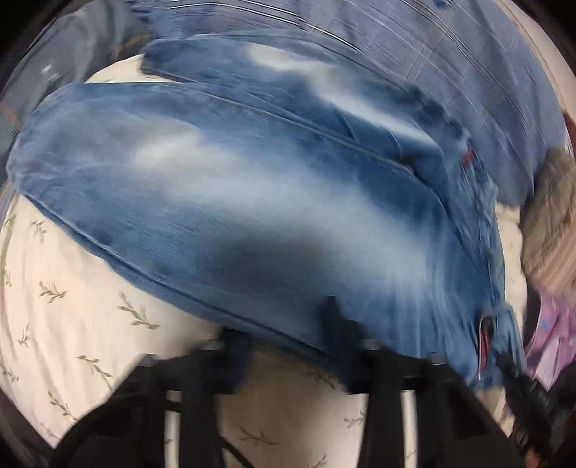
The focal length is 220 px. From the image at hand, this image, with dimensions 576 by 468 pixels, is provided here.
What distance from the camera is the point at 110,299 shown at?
0.117 meters

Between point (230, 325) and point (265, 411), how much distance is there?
72 mm

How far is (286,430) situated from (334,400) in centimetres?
4.7

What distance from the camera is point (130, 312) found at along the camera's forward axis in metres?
0.121

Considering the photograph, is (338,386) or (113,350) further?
(338,386)

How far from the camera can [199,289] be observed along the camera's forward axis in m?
0.143

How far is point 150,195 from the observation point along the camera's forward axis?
0.152 metres

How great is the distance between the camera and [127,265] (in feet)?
0.415

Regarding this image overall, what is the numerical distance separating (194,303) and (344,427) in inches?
6.44

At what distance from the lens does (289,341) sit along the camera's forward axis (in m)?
0.155

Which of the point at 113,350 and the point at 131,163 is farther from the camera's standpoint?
the point at 131,163

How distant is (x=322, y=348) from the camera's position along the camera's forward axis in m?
0.159

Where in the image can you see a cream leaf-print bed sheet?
(71,305)

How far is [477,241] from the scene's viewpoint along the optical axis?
25.6cm

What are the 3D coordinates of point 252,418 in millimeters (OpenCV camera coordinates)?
(-26, 127, 123)

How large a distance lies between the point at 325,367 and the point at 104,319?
0.172 metres

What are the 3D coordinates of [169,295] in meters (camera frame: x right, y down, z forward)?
(-0.079, 0.035, 0.132)
